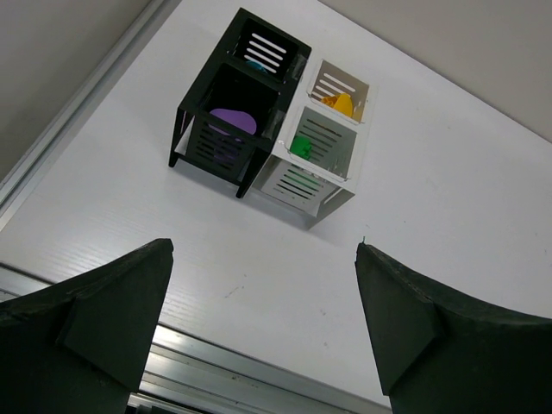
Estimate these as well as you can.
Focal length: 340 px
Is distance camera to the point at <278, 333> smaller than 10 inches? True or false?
false

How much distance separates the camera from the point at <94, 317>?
It's roughly 3.4 inches from the lens.

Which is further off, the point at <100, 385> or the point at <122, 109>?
The point at <122, 109>.

